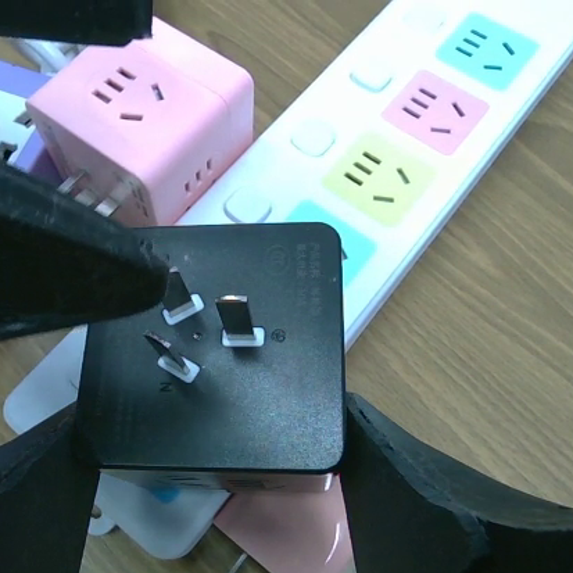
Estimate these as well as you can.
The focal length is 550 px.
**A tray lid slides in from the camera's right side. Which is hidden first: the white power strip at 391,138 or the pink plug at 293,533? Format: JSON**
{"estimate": "the white power strip"}

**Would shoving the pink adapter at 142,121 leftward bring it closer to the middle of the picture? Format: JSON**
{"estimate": "no"}

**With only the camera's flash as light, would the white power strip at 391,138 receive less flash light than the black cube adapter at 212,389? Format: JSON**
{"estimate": "yes"}

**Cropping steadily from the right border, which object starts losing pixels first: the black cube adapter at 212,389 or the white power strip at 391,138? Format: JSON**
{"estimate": "the white power strip"}

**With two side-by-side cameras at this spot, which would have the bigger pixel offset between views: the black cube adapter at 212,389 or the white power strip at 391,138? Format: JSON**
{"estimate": "the black cube adapter"}

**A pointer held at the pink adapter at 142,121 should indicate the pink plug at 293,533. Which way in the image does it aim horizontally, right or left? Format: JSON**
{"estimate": "right"}

